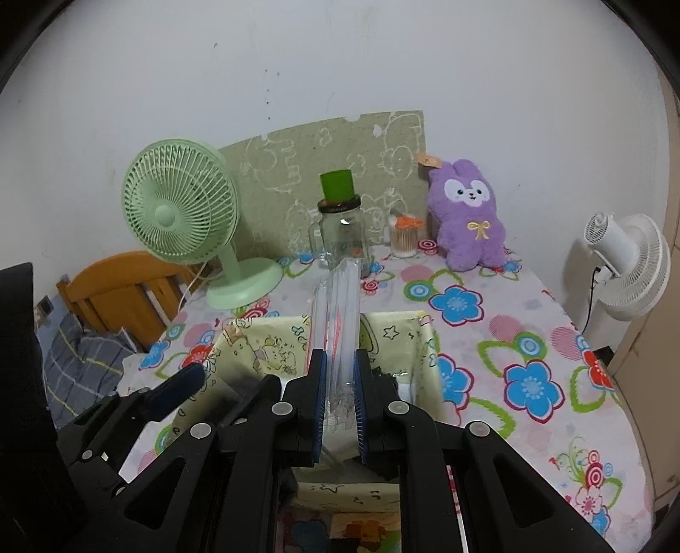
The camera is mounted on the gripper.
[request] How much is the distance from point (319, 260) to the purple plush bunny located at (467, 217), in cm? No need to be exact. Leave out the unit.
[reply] 31
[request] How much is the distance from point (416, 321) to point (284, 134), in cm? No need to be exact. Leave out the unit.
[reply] 45
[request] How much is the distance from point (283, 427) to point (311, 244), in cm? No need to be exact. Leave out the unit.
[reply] 52
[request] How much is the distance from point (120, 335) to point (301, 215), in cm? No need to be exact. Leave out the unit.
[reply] 84
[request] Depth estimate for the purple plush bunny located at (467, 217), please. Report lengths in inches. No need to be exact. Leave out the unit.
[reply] 16
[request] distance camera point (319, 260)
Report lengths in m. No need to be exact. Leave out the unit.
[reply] 0.55
